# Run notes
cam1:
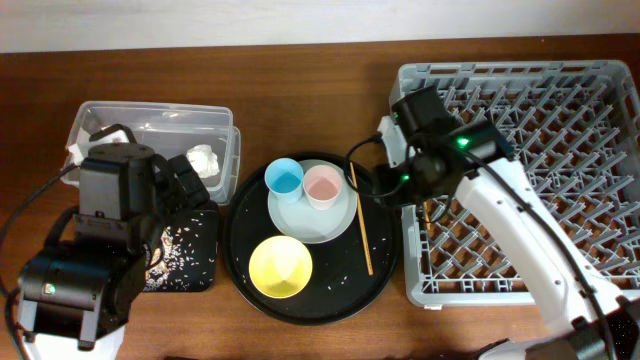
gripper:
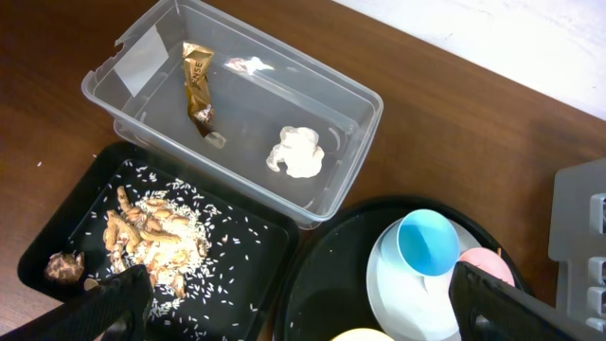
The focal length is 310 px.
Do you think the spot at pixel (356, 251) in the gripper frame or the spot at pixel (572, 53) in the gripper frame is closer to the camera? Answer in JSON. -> {"answer": "spot at pixel (356, 251) in the gripper frame"}
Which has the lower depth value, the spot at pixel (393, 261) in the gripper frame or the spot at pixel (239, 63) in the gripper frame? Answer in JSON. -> {"answer": "spot at pixel (393, 261) in the gripper frame"}
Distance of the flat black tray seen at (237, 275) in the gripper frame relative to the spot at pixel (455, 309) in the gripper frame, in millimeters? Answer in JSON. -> {"answer_mm": 340}
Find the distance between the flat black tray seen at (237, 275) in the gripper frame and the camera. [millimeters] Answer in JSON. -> {"answer_mm": 394}
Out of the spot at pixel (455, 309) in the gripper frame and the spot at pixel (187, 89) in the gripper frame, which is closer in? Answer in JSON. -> {"answer": "spot at pixel (455, 309) in the gripper frame"}
